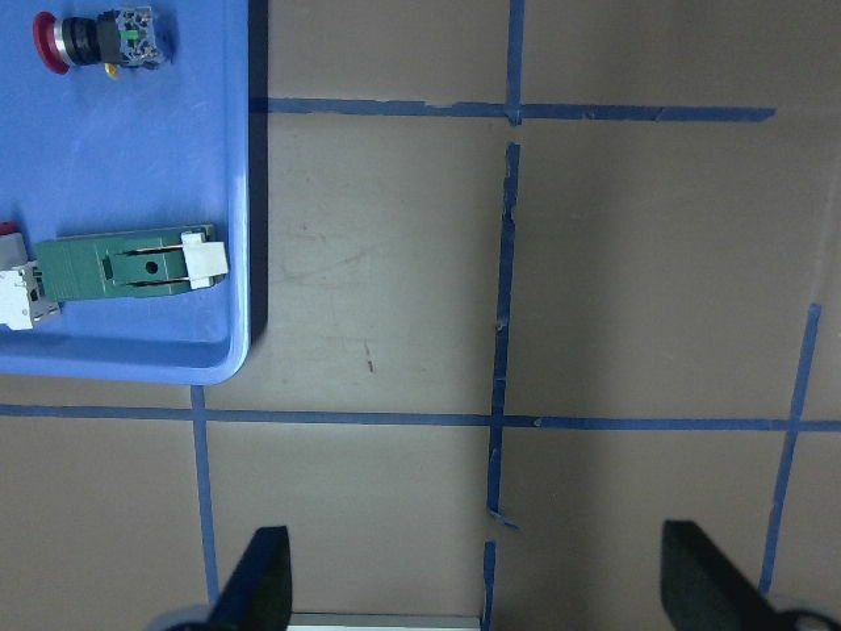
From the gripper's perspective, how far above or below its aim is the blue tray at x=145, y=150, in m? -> 0.145 meters up in the tool frame.
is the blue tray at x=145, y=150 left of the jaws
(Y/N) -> Y
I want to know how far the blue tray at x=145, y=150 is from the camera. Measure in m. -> Roughly 0.438 meters.
